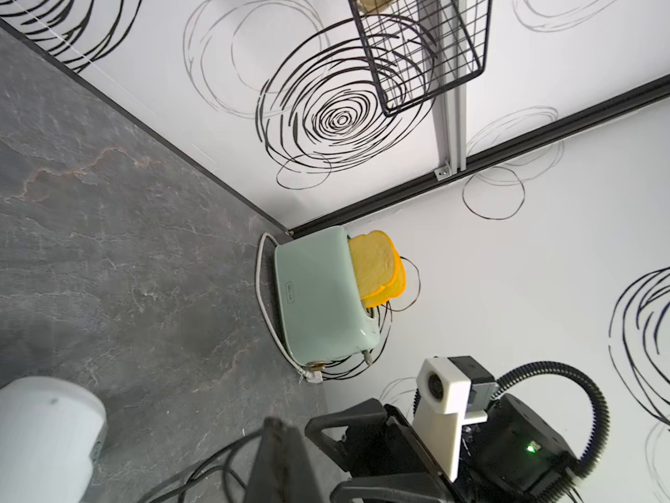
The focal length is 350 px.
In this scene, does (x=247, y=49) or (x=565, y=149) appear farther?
(x=565, y=149)

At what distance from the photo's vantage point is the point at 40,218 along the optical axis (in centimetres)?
26.8

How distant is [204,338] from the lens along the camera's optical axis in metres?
0.440

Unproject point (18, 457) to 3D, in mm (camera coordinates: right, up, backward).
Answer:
(-165, -101, -157)

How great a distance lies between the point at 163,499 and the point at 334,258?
422 millimetres

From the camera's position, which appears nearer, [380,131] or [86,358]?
[86,358]

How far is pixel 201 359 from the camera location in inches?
16.49

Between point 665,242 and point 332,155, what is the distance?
24.53 inches

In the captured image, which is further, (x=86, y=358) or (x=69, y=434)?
(x=86, y=358)

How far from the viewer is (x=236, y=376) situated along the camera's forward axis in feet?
1.590

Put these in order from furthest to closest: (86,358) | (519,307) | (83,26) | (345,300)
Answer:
(519,307) → (345,300) → (83,26) → (86,358)

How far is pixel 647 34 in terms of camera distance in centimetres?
64.5

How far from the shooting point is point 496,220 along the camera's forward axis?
829mm

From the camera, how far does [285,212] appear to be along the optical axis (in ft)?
2.779

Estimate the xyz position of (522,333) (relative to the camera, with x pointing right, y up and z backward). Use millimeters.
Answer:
(365, -152, -763)

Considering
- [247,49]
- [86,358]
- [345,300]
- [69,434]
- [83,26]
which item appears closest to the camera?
[69,434]

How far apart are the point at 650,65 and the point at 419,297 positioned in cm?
57.2

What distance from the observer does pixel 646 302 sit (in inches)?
28.56

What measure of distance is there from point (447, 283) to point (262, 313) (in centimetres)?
43.5

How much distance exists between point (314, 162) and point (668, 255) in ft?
2.169

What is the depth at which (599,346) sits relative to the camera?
728 millimetres

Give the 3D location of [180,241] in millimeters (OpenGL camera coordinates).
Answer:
(-214, 13, -447)

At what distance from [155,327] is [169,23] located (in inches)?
13.08
